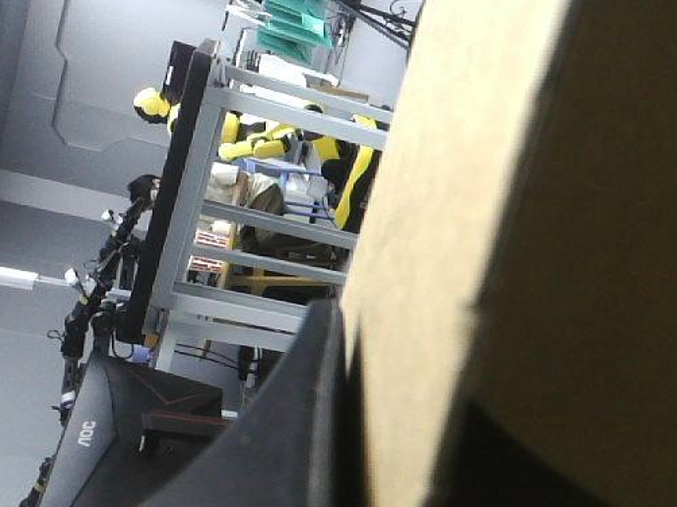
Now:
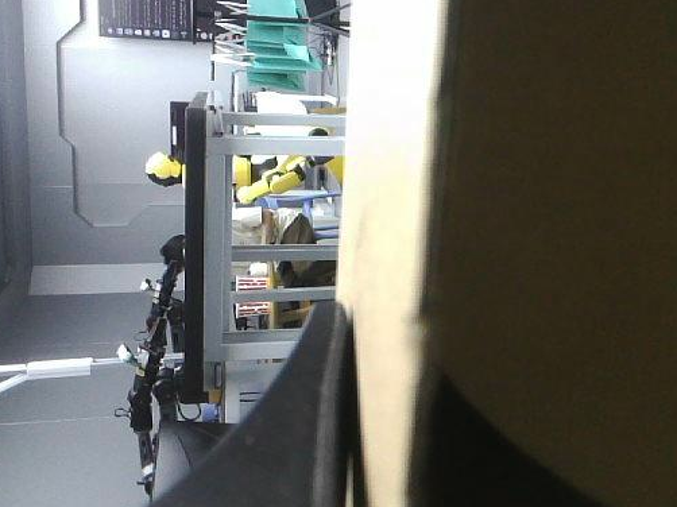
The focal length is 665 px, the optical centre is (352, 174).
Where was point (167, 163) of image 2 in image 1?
[157, 101]
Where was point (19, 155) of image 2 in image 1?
[10, 56]
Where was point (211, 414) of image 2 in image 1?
[142, 357]
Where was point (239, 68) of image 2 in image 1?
[251, 25]
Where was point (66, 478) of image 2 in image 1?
out of view
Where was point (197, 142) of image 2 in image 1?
[197, 87]
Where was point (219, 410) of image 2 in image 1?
[151, 355]
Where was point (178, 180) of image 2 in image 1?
[164, 120]
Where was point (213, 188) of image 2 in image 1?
[201, 137]
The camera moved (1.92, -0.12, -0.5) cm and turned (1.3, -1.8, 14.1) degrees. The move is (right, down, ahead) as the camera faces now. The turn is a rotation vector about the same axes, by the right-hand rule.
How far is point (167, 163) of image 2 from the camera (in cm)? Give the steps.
Match in image 1: (157, 101)
Lens distortion: small
Corrected for the turn = (157, 101) rotated by (-1.3, 1.8, -14.1) degrees = (170, 163)
Disparity in x = 170 - 167 = 3 px, too small to triangulate
Depth by eye ≈ 347.8 cm
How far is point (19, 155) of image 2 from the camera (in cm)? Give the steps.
Match in image 1: (10, 56)
Lens distortion: small
Corrected for the turn = (10, 56) rotated by (-1.3, 1.8, -14.1) degrees = (20, 156)
Disparity in x = 20 - 19 = 1 px, too small to triangulate
Depth by eye ≈ 548.0 cm
